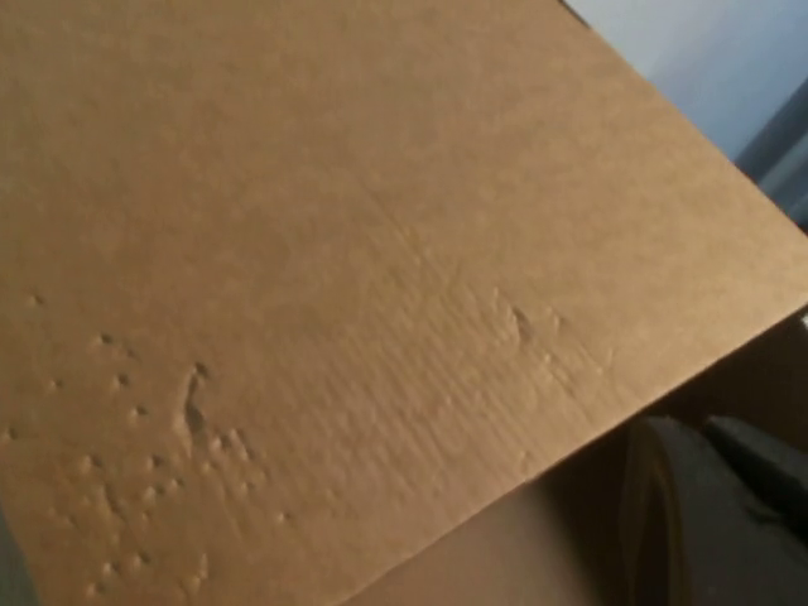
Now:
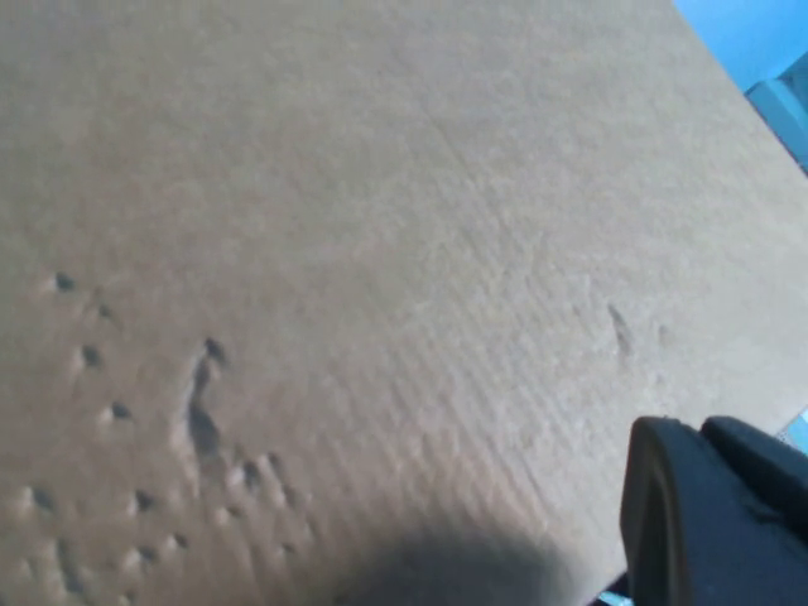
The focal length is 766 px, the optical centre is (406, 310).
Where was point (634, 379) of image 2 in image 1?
[531, 360]
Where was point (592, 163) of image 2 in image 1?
[510, 202]
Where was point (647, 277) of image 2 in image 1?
[552, 283]
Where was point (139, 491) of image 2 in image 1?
[154, 455]
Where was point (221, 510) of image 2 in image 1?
[205, 464]
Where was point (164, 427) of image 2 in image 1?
[168, 418]
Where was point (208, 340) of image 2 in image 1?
[197, 363]
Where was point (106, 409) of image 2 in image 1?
[133, 410]
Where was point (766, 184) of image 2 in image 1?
[691, 191]
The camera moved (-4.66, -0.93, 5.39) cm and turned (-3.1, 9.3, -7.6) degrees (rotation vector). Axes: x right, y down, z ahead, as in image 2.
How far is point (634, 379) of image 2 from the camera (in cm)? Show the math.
In image 1: (531, 360)
Lens distortion: small
Without the rotation = (531, 360) rotated by (3.1, -9.3, 7.6) degrees = (401, 326)
Disparity in x = 401 − 634 = -233 px
Pixels from centre = 401 − 406 = -5 px
Depth = (focal length × move right − pixels from centre × move ahead) ÷ disparity = (766 × (-4.66) − (-5) × 5.39) ÷ (-233) = (-3569.56 − (-26.95)) ÷ (-233) = -3542.61 ÷ (-233) = 15.2 cm
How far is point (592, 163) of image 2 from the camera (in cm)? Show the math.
In image 1: (510, 202)
Lens distortion: small
Without the rotation = (510, 202) rotated by (3.1, -9.3, 7.6) degrees = (402, 167)
Disparity in x = 402 − 592 = -190 px
Pixels from centre = 402 − 406 = -4 px
Depth = (focal length × move right − pixels from centre × move ahead) ÷ disparity = (766 × (-4.66) − (-4) × 5.39) ÷ (-190) = (-3569.56 − (-21.56)) ÷ (-190) = -3548 ÷ (-190) = 18.7 cm
